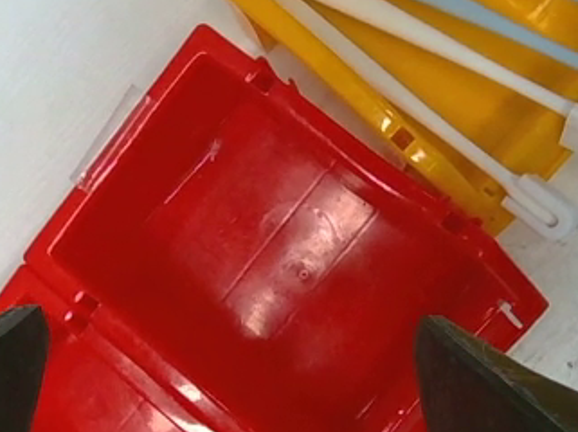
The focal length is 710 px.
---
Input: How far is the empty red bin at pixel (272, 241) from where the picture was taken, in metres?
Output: 0.348
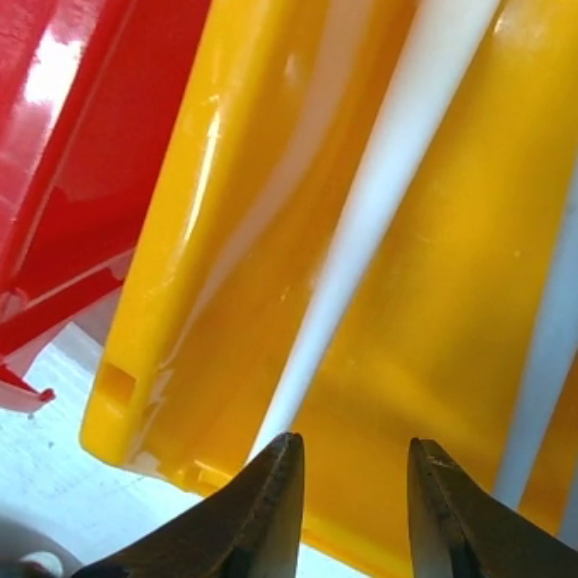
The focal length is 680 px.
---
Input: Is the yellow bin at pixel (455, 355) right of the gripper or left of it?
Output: right
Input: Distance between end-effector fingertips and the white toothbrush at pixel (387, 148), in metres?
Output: 0.064
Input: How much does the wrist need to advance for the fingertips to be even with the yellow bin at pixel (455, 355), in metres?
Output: 0.035
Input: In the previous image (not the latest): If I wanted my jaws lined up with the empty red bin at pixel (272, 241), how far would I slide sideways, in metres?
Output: right by 0.014
